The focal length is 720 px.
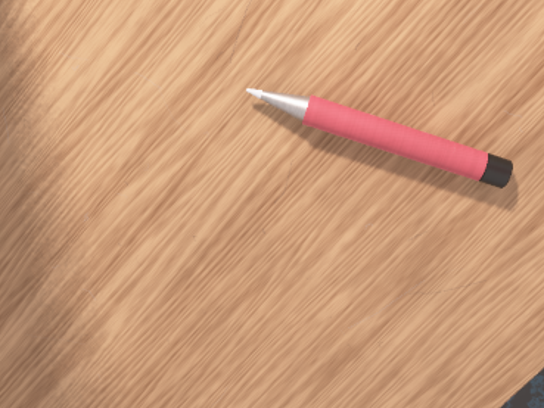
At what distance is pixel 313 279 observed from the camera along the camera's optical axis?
0.422m

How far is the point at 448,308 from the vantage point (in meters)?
0.418

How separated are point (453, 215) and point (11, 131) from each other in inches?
9.86

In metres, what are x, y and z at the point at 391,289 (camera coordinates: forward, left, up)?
(0.419, -0.070, -0.050)

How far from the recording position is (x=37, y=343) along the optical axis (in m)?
0.451

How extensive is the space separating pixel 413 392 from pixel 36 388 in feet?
0.761

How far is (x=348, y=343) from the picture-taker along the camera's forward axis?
0.431 m

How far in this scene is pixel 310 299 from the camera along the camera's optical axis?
426 mm

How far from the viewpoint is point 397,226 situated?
408 mm

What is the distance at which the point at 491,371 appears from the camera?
42.6 cm

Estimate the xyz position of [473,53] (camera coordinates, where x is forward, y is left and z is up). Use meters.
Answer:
(0.377, -0.108, 0.080)

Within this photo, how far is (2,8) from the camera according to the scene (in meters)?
0.398

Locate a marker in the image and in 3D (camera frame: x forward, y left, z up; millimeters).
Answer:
[391, 137], at (378, -63, 35)
